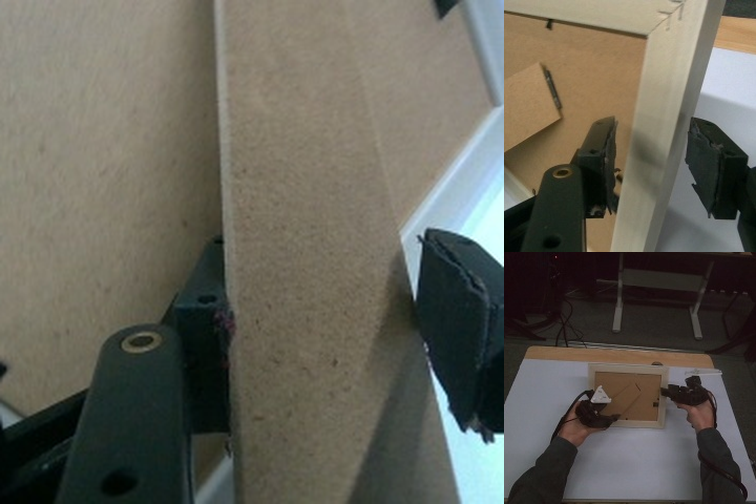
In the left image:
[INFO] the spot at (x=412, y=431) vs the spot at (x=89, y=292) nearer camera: The spot at (x=412, y=431)
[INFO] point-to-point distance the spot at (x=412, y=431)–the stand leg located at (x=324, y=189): 52 mm
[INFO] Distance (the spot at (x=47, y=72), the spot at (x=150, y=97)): 28 mm
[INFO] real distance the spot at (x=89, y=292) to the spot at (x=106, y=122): 50 mm
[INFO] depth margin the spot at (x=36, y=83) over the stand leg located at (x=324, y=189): 31 mm
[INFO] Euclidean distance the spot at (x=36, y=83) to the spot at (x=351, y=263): 99 mm
